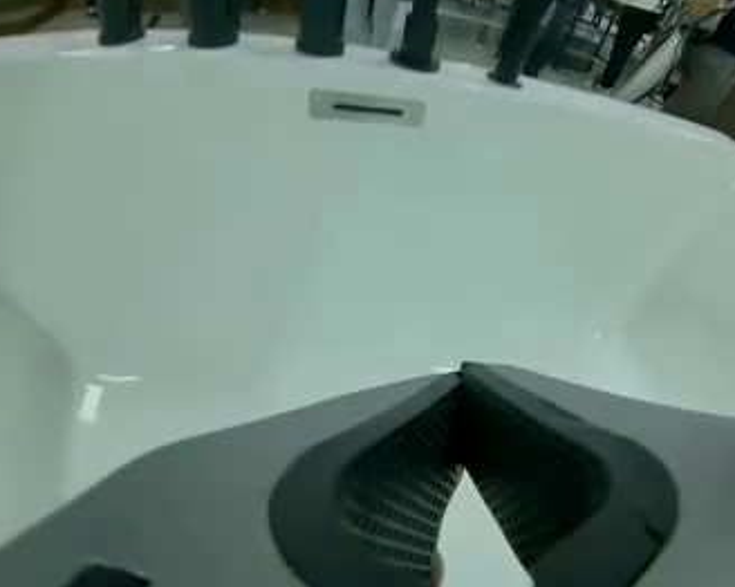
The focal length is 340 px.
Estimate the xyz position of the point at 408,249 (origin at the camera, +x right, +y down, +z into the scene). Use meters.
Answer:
(0.055, -0.059, 0.463)

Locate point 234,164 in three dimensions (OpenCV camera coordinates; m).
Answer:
(-0.143, -0.125, 0.337)

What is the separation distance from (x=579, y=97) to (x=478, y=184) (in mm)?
171

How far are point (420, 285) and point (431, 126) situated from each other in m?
0.262

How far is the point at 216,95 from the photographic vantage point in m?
0.272

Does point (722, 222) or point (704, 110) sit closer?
point (722, 222)

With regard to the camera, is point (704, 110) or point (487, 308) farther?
point (704, 110)

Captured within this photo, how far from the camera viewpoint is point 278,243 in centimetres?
43.7

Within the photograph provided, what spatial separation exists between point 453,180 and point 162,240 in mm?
372

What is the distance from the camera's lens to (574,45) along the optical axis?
1987mm

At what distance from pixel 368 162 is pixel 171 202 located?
23.3 centimetres

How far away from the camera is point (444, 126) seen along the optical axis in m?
0.306

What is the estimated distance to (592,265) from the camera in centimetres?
50.8

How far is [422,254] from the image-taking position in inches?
18.52

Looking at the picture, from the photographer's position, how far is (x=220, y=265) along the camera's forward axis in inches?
18.00

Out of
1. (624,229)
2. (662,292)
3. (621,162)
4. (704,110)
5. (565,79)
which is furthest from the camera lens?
(565,79)

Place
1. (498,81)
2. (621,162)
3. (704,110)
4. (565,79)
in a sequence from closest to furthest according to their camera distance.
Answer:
1. (498,81)
2. (621,162)
3. (704,110)
4. (565,79)

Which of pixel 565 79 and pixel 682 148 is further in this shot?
pixel 565 79

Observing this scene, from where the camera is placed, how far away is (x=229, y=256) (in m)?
0.447

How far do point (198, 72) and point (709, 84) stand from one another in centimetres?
159.7

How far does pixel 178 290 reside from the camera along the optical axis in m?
0.479

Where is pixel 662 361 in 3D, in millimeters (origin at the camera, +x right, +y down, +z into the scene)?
(584, 186, 548)

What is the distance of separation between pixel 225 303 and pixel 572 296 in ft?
1.900
